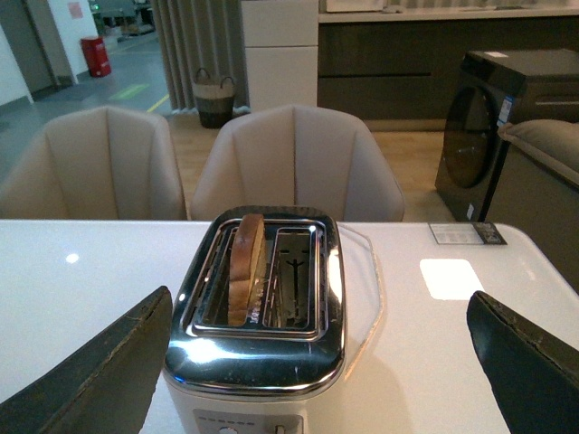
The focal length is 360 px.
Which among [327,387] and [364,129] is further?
[364,129]

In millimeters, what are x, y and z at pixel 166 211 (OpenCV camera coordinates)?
(-310, -25, 900)

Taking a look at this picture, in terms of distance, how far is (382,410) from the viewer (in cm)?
42.6

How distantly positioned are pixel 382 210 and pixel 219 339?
0.618 m

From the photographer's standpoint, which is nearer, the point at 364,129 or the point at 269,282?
the point at 269,282

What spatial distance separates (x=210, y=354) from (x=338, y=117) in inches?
28.54

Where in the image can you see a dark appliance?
(484, 117)

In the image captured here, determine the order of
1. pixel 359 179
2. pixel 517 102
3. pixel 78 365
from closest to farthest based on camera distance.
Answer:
pixel 78 365, pixel 359 179, pixel 517 102

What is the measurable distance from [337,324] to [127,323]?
24.0 centimetres

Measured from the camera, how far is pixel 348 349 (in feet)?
1.617

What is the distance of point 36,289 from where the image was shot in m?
0.604

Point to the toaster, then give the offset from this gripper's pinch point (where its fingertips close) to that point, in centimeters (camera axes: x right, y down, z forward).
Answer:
(257, 344), offset (-3.3, 7.5, 18.3)

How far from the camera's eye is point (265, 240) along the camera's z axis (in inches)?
15.97

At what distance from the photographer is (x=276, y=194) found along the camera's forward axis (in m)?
0.923

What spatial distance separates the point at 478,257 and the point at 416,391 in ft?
1.055

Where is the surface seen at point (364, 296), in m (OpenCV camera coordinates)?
(0.119, 0.120, 0.577)

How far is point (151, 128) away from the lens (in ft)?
2.997

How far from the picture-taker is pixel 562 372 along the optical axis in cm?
7.0

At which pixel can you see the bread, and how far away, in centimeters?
(246, 268), 32.0 centimeters

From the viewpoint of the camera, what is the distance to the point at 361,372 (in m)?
0.466
